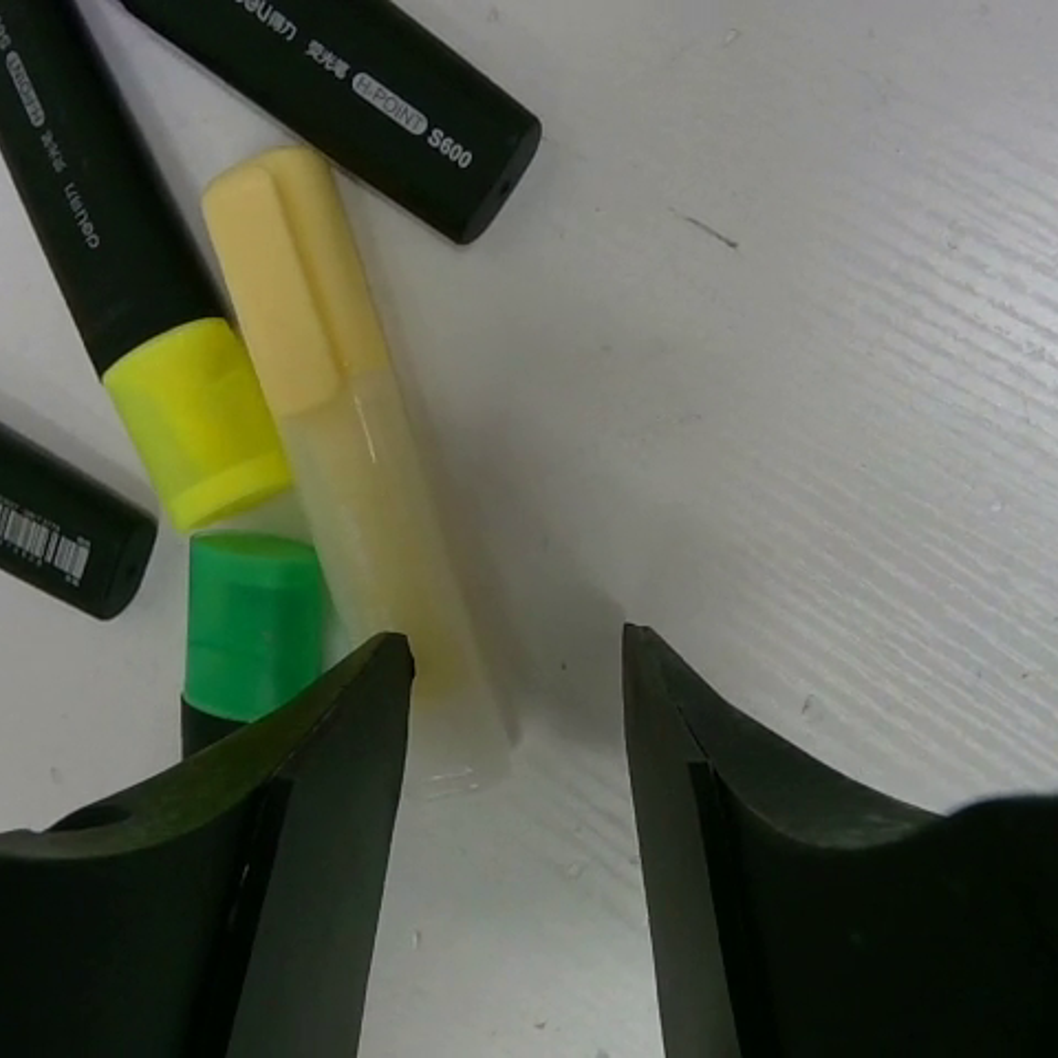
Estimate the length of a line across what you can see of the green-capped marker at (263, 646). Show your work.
True size ≈ 2.4 cm
Edge pixels: (187, 642), (322, 650)
Size in the image = sqrt((322 - 187)^2 + (650 - 642)^2) = 135 px
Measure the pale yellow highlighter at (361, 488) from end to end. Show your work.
True size ≈ 11.7 cm
Edge pixels: (257, 158), (458, 790)
Size in the image = sqrt((458 - 257)^2 + (790 - 158)^2) = 663 px
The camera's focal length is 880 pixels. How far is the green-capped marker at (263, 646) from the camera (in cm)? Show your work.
Depth = focal length * true size / size in the image = 880 * 2.4 / 135 = 15.6 cm
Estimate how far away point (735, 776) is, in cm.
8.3
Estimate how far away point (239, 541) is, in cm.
16.1
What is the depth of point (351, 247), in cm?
14.8
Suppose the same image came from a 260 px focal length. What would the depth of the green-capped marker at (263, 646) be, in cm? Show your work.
Depth = focal length * true size / size in the image = 260 * 2.4 / 135 = 4.6 cm
